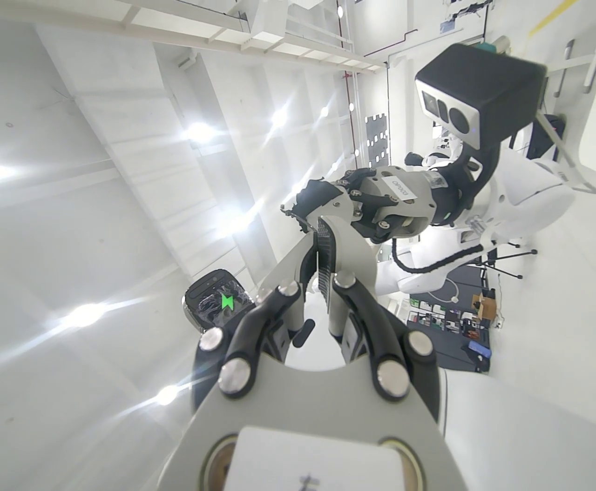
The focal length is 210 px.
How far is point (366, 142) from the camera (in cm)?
647.5
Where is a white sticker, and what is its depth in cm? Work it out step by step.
Location: (402, 191)
Edges: (387, 176), (409, 199)
Apparent size = √((409 - 387)² + (199 - 176)²) = 32 px
True size ≈ 3.2 cm
Distance from the camera = focal length × true size / apparent size = 210 × 3.2 / 32 = 21.0 cm
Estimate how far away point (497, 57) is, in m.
0.128
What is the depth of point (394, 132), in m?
5.879
